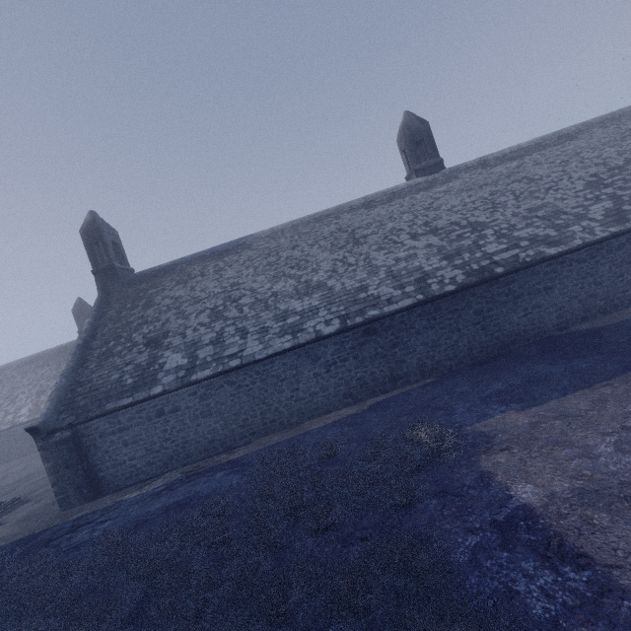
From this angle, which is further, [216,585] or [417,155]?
[417,155]

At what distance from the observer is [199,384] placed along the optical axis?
38.6 ft

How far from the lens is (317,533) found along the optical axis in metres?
5.78

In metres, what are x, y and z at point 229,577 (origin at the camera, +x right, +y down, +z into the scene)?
(-1.38, 4.17, 5.03)

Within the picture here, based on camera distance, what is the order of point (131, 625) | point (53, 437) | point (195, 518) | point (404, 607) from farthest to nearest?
point (53, 437) > point (195, 518) > point (131, 625) > point (404, 607)

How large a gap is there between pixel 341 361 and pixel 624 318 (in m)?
10.1

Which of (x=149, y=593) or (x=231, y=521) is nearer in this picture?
(x=149, y=593)

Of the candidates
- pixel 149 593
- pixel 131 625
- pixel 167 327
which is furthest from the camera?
pixel 167 327

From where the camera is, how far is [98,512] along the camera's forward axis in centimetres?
1018

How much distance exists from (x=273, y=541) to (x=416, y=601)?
2864 mm

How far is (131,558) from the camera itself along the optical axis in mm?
6457

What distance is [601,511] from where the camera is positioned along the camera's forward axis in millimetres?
4328

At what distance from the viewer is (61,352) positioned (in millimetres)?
32719

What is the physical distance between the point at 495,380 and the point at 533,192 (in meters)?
10.7

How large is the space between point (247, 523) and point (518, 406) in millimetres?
6791

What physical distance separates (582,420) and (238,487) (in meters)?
8.23

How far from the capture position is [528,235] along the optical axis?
12.9 m

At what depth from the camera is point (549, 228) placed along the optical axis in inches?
510

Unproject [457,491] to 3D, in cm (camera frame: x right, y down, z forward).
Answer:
(254, 314, 562)

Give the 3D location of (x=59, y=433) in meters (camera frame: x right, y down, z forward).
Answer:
(-9.26, 4.27, 11.42)

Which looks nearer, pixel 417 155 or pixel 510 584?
pixel 510 584

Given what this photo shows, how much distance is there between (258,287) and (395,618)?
12.4m

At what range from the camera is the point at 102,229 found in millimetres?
17172
